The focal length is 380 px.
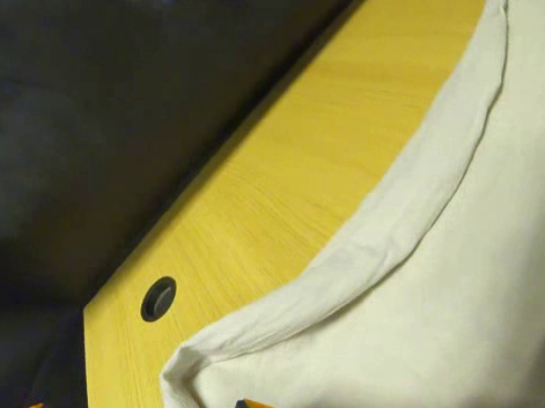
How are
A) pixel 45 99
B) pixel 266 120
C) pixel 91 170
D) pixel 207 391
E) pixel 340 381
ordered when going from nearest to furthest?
pixel 340 381, pixel 207 391, pixel 45 99, pixel 91 170, pixel 266 120

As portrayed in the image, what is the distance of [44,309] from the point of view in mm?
363

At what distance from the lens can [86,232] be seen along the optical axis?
0.37 metres

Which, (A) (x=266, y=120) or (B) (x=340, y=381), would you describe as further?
(A) (x=266, y=120)

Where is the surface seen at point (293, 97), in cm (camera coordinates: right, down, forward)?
(3.2, -14.2, 43.0)

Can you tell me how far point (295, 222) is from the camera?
298 mm

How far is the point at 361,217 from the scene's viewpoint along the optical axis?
9.03 inches

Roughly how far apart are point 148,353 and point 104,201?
0.623 ft

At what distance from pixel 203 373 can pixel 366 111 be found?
0.28 meters

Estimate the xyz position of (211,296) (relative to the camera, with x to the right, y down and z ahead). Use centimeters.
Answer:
(-5.0, 8.8, 30.0)

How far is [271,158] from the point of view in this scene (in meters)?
0.38

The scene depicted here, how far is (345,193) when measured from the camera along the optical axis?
0.28 metres

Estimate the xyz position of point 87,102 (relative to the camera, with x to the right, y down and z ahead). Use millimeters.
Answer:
(-167, -116, 309)

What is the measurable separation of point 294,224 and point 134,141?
0.19m

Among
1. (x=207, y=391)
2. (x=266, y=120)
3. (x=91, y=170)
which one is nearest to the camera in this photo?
(x=207, y=391)

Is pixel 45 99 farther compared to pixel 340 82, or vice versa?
pixel 340 82

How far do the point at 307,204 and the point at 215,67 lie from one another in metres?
0.20

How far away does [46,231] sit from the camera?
13.15 inches

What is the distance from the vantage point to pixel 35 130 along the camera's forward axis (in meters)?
0.29

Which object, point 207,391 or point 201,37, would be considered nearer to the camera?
point 207,391

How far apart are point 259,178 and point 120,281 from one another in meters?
0.22

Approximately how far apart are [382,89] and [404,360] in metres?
0.27

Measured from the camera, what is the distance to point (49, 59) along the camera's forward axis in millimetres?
268
